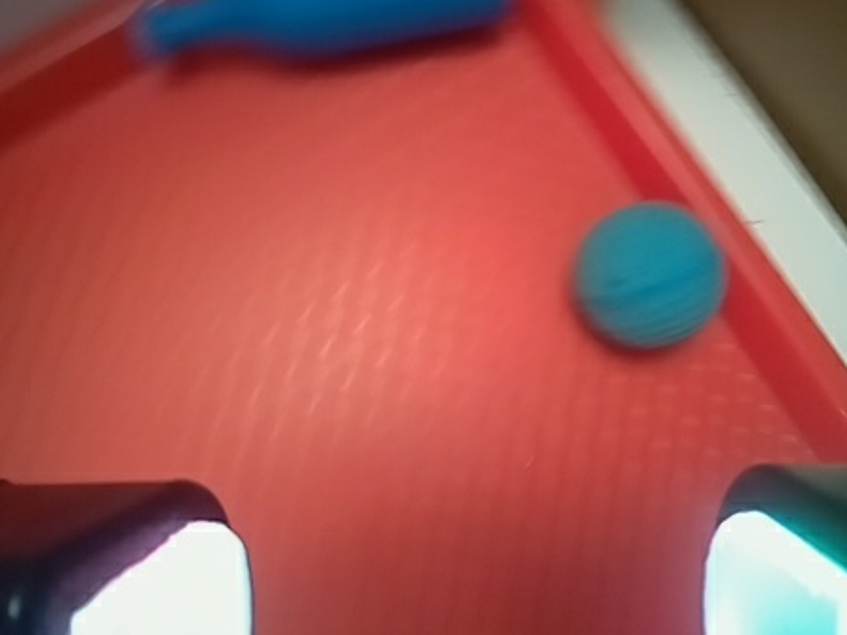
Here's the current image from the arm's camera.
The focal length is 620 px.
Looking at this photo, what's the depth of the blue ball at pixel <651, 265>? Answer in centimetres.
About 16.3 cm

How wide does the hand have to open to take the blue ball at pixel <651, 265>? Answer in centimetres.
About 4.1 cm

